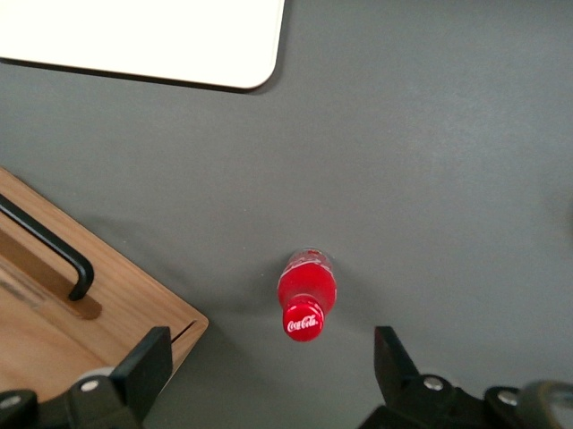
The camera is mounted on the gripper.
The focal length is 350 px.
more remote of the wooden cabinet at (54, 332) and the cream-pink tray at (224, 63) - the cream-pink tray
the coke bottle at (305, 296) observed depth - 24.3 cm
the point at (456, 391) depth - 9.6 cm
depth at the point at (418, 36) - 39.3 cm
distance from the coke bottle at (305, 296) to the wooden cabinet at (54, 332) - 18.4 cm
